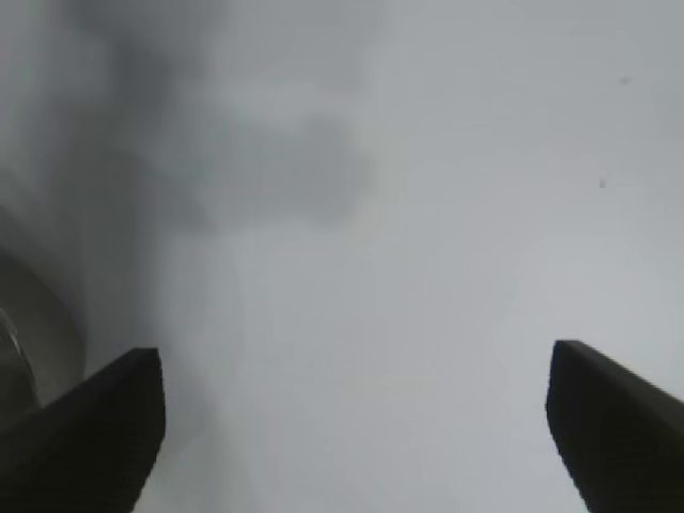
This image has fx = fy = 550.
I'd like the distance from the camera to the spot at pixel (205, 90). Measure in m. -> 0.329 m
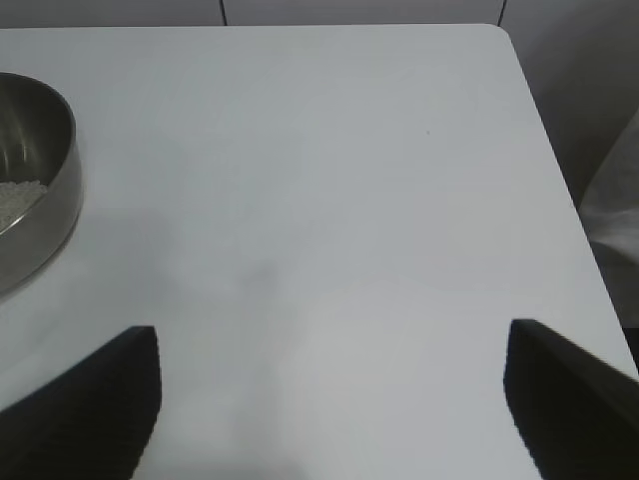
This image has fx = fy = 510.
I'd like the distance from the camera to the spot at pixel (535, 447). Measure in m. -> 0.108 m
